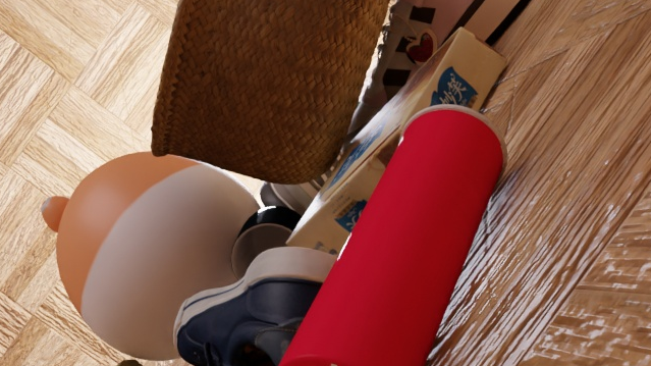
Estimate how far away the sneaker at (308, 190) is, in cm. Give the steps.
Edges: (262, 207), (366, 121)
True size across the view ≈ 17.5 cm
Size in pixels = √((366 - 262)² + (207 - 121)²) = 135 px
Focal length ≈ 930 px
Distance = focal length · true size / size in pixels = 930 · 17.5 / 135 = 120.6 cm
